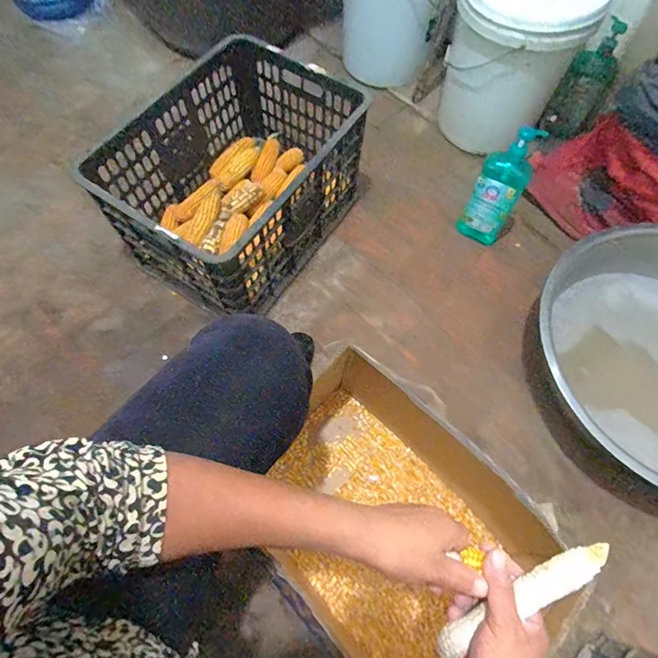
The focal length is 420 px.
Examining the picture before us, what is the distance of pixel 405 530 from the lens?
0.344 meters

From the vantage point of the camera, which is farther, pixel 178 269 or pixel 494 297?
pixel 494 297

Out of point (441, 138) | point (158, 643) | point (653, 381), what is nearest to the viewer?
point (158, 643)

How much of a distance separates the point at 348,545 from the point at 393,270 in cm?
78.9

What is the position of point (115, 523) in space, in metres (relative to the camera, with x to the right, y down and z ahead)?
(-0.145, 0.132, 0.285)

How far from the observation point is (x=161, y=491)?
11.92 inches

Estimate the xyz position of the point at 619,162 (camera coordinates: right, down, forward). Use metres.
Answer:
(0.655, -0.376, 0.946)

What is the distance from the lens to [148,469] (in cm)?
30.8

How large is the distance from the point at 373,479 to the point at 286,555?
0.203m

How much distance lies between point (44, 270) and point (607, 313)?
132.1 centimetres

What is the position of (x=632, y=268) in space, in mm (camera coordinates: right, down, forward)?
(706, -141, 976)

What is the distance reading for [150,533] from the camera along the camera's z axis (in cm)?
29.5

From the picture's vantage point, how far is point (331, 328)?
951 mm

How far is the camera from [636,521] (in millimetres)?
809

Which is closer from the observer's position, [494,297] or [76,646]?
[76,646]

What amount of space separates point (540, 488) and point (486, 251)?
0.559m

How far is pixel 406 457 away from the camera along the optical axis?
78.6cm

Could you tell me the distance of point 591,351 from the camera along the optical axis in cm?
87.8

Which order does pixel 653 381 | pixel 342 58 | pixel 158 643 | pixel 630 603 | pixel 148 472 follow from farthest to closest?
pixel 342 58, pixel 653 381, pixel 630 603, pixel 158 643, pixel 148 472

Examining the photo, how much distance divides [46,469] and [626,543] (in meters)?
0.956

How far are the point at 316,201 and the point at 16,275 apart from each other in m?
0.746

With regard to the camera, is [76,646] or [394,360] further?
[394,360]

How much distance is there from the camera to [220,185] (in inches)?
40.05
